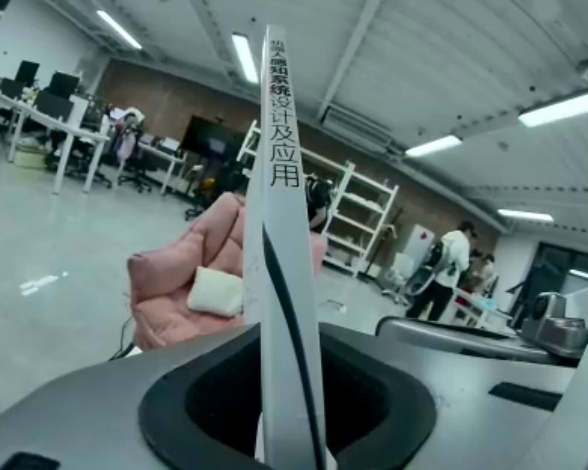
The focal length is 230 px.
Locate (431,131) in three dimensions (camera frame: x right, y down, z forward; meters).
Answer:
(2.236, -1.602, 3.169)

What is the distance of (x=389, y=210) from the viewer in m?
4.586

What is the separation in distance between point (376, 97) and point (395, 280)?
345.4 cm

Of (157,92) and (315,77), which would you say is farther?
(157,92)

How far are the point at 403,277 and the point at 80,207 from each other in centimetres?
538.0

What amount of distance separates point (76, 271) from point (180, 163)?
328.7 cm

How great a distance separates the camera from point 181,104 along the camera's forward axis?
392.2 cm

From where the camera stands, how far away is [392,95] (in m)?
2.725

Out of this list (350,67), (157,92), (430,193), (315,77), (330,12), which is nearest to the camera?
(330,12)

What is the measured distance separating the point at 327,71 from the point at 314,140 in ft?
5.262

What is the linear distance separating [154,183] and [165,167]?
36.3 centimetres

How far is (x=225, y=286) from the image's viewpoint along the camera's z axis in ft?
3.161

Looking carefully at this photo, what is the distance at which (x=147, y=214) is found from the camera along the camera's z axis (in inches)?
104.46

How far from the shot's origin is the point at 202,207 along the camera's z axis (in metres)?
3.379

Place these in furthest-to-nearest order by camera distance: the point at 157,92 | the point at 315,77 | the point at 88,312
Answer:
the point at 157,92 → the point at 315,77 → the point at 88,312

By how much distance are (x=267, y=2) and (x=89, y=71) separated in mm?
4502

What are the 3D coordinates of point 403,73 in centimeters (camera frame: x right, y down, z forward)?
(132.2, -186.2, 218.0)

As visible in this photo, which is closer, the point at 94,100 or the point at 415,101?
the point at 94,100

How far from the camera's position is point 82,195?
204.2 centimetres

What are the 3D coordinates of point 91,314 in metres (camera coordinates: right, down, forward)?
(-1.092, 0.463, 0.957)

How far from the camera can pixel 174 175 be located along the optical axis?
12.950ft

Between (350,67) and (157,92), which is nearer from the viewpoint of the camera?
(350,67)

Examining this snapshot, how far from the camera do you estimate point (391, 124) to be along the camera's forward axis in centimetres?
357.0
